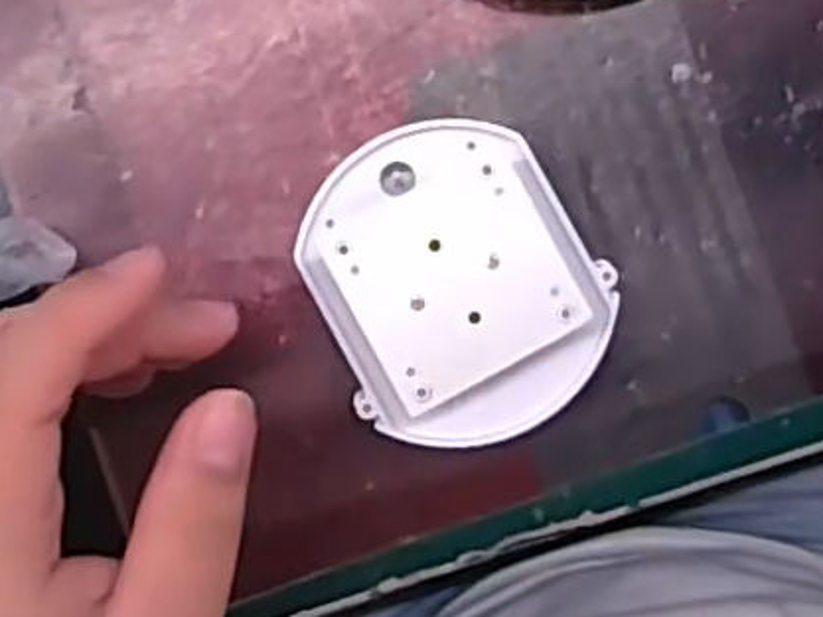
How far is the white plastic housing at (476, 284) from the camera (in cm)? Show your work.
Endpoints: (455, 120), (455, 449)
Real size ≈ 7.4 cm
Size in the image = 449 - 120 = 329 px
Focal length ≈ 1190 px
Distance from the camera = focal length × real size / size in the image = 1190 × 7.4 / 329 = 26.8 cm
